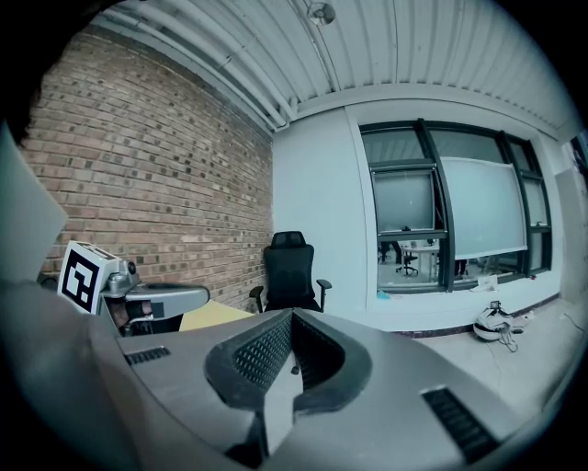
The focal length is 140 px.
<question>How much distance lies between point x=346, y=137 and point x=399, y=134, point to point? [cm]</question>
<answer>About 88.3 centimeters</answer>
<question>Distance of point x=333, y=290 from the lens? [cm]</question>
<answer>About 137.1 centimeters</answer>
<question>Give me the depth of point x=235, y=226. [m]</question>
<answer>About 1.151 meters</answer>
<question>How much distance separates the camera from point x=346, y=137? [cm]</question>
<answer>About 129.8 centimeters</answer>
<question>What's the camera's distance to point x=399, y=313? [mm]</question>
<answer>About 1074 millimeters</answer>
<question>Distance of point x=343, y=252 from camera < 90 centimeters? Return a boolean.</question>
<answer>False</answer>
